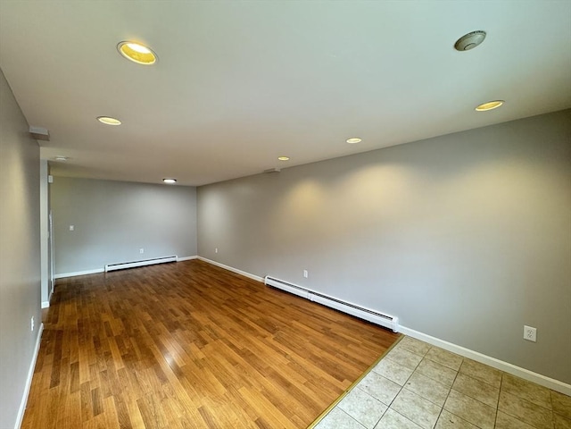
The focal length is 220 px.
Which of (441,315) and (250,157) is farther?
(250,157)

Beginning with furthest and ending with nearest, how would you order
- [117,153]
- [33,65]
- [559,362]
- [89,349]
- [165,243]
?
[165,243], [117,153], [89,349], [559,362], [33,65]

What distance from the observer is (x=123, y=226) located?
19.2ft

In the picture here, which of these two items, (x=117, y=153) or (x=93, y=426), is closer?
(x=93, y=426)

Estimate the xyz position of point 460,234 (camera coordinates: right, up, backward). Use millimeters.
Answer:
(1897, -217, -2365)

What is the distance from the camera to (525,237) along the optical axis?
2031mm

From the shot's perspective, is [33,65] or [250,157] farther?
[250,157]

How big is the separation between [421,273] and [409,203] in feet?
2.81

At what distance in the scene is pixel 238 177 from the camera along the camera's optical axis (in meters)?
5.29

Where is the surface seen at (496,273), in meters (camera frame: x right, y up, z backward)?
(2.10, -0.58, -2.17)

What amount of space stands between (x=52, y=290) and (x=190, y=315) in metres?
3.02

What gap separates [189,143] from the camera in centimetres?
262

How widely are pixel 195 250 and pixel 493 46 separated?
7.50 meters

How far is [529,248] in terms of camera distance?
2.01 m

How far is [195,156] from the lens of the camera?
3.26 m

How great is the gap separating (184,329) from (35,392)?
1.30 meters

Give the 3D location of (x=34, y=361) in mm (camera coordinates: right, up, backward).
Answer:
(-2505, -1464, -2180)

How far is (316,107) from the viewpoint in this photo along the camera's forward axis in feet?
5.73

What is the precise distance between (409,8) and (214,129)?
1.77 m

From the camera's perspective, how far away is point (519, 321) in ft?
6.77

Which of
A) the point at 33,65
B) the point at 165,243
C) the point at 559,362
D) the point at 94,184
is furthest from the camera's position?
the point at 165,243

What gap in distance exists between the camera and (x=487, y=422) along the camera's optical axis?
5.32 ft

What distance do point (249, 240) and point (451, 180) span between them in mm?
3923
